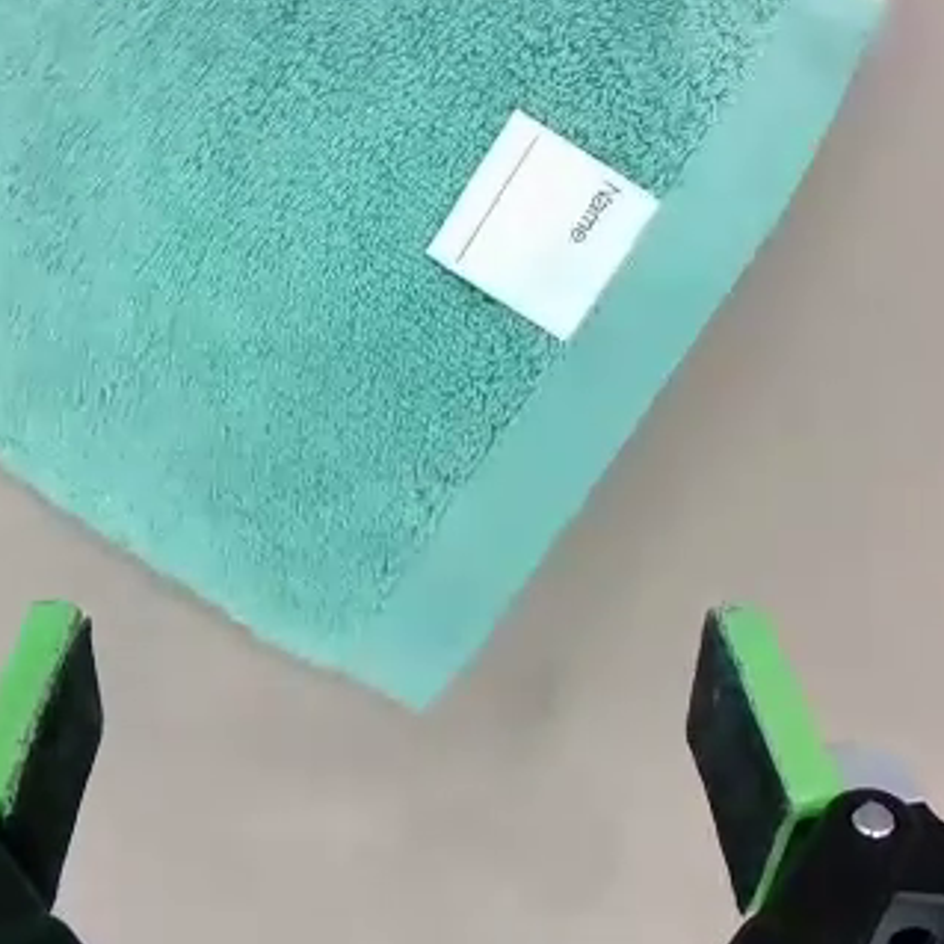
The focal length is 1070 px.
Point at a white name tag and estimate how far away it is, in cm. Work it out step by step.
Position in the image: (540, 232)
Opposite edges: (472, 181), (614, 272)
Span in the image = √((614 - 472)² + (272 - 181)²) = 169 px
Real span ≈ 3.2 cm
Depth = focal length · real span / span in the image = 1070 · 3.2 / 169 = 20.3 cm
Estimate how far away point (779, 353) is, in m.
0.205
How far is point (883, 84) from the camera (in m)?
0.192
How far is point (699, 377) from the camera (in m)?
0.207
